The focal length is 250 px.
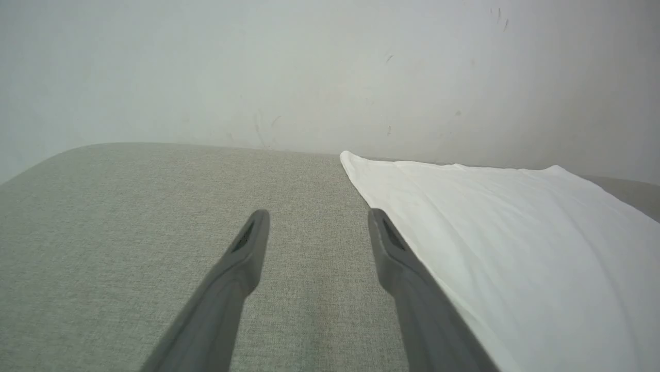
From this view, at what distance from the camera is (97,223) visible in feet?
0.689

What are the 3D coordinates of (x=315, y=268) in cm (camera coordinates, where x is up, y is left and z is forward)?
(-6.6, 1.0, 18.7)

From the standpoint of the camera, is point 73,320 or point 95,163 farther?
point 95,163

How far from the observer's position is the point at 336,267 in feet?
0.619

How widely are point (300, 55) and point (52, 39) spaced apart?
0.418m

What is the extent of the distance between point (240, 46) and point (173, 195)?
0.285m

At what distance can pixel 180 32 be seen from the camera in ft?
1.303

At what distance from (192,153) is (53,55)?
351mm

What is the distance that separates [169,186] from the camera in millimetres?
263

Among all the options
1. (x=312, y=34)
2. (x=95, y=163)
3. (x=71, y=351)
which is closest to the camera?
(x=71, y=351)

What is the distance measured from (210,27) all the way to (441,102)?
0.416 metres

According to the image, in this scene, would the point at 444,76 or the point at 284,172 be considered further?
the point at 444,76

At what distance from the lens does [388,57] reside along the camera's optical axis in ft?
1.392

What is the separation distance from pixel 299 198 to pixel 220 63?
31.5 centimetres

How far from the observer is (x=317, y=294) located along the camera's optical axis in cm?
17.0

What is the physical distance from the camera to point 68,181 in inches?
10.35

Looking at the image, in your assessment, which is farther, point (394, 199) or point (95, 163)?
point (95, 163)

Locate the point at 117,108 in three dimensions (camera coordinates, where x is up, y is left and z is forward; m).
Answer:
(0.134, 0.402, 0.469)

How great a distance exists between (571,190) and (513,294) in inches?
8.27

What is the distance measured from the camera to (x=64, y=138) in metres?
0.501

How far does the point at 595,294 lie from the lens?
17.6cm

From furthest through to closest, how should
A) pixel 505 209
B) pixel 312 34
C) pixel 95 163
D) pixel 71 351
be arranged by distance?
pixel 312 34 > pixel 95 163 > pixel 505 209 > pixel 71 351

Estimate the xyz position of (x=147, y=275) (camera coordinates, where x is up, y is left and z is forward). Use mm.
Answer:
(-68, 128, 174)
